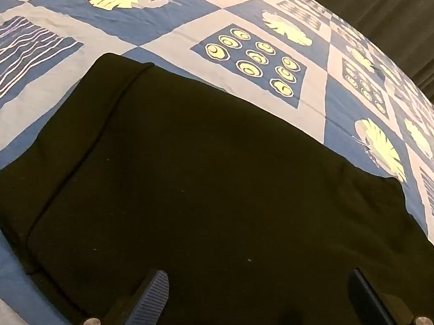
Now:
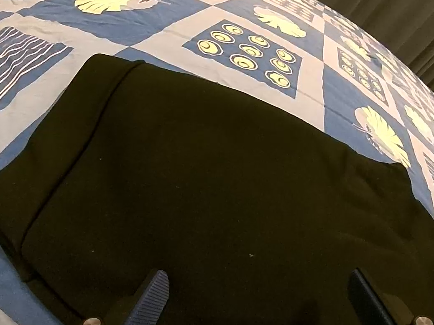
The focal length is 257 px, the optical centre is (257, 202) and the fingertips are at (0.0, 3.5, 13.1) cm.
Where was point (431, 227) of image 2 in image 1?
[423, 241]
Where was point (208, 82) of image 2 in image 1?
[214, 89]
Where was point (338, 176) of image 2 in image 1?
[335, 188]
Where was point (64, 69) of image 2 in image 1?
[73, 65]
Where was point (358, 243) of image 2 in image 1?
[351, 254]
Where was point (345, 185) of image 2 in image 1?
[341, 197]
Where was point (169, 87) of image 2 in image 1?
[177, 93]
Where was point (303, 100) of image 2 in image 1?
[305, 111]
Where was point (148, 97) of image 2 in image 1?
[157, 105]
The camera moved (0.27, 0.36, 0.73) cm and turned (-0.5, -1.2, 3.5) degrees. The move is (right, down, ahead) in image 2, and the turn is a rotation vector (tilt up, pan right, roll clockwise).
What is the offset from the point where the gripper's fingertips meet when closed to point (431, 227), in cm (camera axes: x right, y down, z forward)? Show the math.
Match in image 1: (423, 241)
Lens distortion: too large to triangulate
Depth by eye ≈ 25.8 cm
Right of the camera ≈ 21.1 cm
Down from the camera ≈ 3.0 cm
Offset = (right, down, depth) - fingertips = (21.1, 3.0, 25.8) - (0.0, 3.5, 13.1) = (21.1, -0.5, 12.7) cm
Between the fingers? no
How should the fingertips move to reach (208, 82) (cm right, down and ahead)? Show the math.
Match in image 1: (214, 89)
Lens distortion: too large to triangulate
Depth by eye ≈ 16.7 cm
Right of the camera ≈ -3.5 cm
Down from the camera ≈ -8.6 cm
Offset = (right, down, depth) - fingertips = (-3.5, -8.6, 16.7) - (0.0, 3.5, 13.1) = (-3.5, -12.1, 3.6) cm
Between the fingers? no
